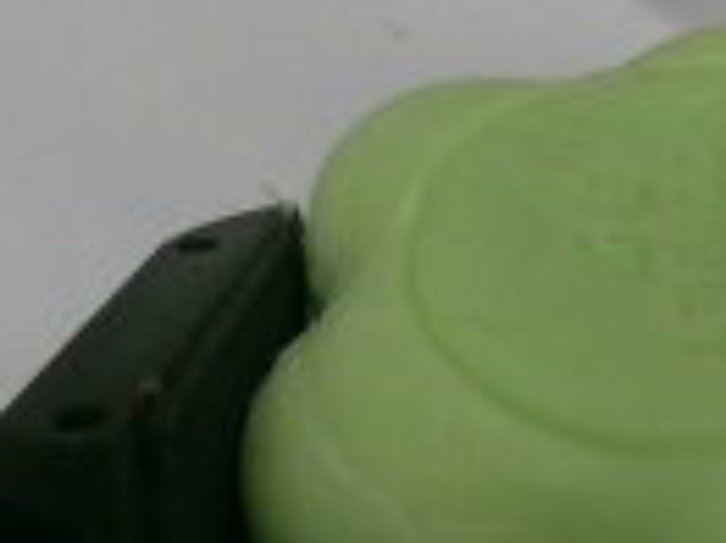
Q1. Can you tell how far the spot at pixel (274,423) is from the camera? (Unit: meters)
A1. Approximately 0.078 meters

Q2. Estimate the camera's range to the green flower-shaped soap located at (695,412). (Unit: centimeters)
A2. Approximately 6.8 centimeters

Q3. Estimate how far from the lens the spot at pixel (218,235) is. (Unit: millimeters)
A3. Approximately 93 millimeters

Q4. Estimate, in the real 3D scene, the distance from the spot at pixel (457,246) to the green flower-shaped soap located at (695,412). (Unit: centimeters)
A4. Approximately 2.0 centimeters

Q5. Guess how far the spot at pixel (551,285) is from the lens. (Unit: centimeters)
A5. Approximately 7.6 centimeters

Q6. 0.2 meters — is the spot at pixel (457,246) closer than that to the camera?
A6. Yes

